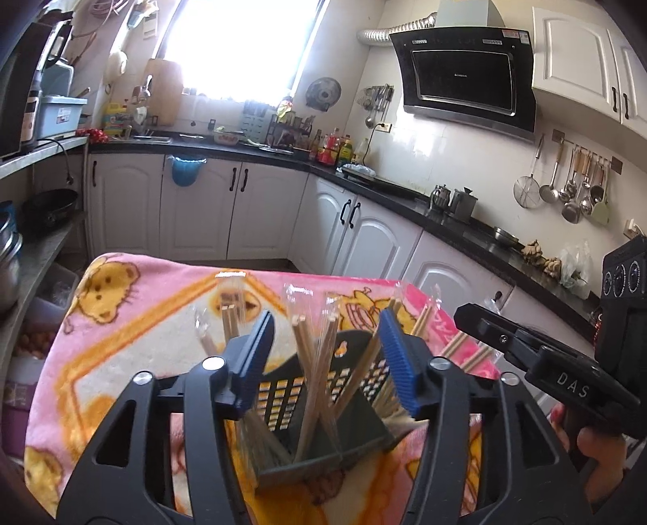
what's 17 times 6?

17 times 6 is 102.

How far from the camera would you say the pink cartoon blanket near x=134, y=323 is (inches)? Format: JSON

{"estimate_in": 11.2}

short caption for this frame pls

Gripper over a basket of wrapped chopsticks in a kitchen

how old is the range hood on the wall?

Can't tell its age from a photo.

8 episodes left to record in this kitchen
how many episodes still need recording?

8 episodes

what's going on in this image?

A hand-held gripper with blue-tipped jaws is reaching toward a dark basket of wrapped sticks on a pink cartoon cloth, with white cabinets and a black counter behind.

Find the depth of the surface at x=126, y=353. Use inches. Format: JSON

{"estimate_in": 9.3}

